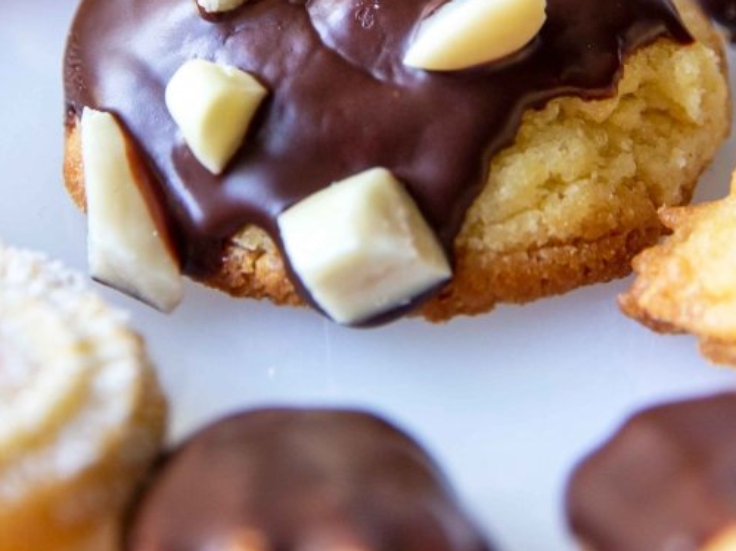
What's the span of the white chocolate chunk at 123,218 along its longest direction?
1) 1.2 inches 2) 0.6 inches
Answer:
2
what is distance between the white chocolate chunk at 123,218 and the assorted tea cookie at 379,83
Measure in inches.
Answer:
0.8 inches
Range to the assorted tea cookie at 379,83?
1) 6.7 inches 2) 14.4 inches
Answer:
1
